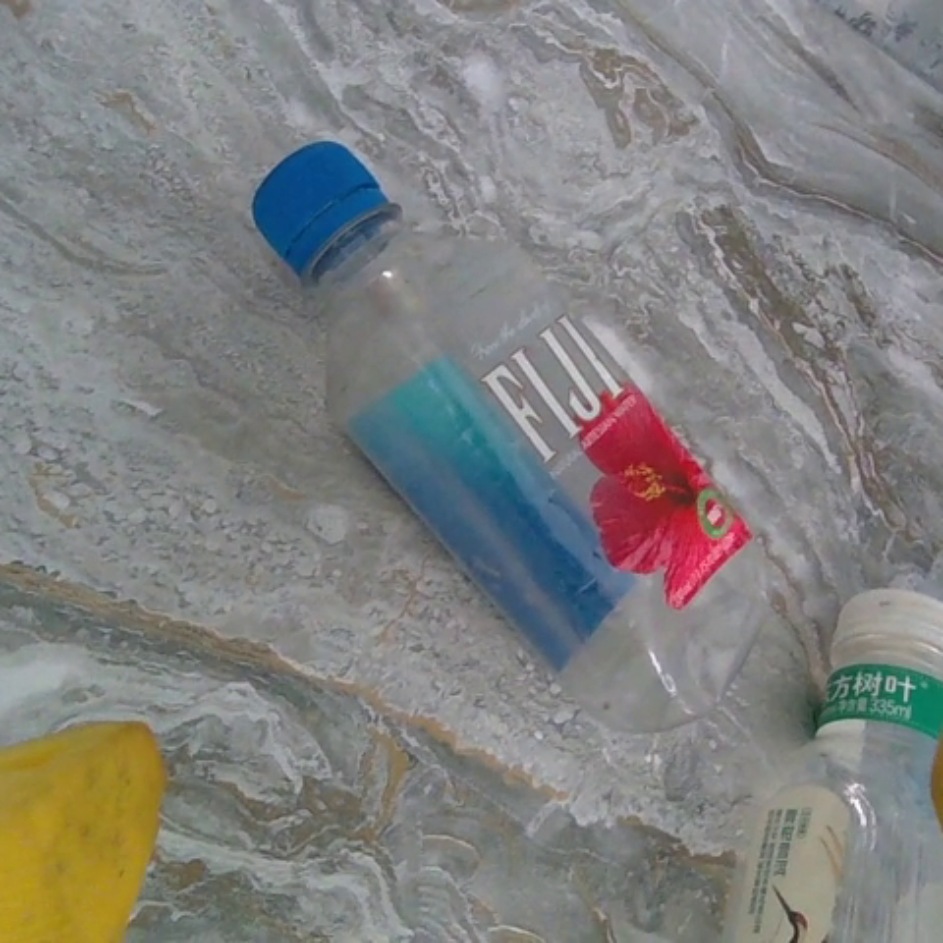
(1) If the blue-labelled bottle at [490, 403] were knocked directly away from the white cap at [883, 613], would it slide toward the right or left edge of the picture?
Solution: Left.
(2) From the camera's view, which side of the white cap at [883, 613] should I push, left or right, to slide it away from the blue-labelled bottle at [490, 403]?
Solution: Left.
(3) In a y-up frame laid over the photo, is the y component of the offset vector from the blue-labelled bottle at [490, 403] toward the white cap at [883, 613] positive or negative?
Solution: Negative.
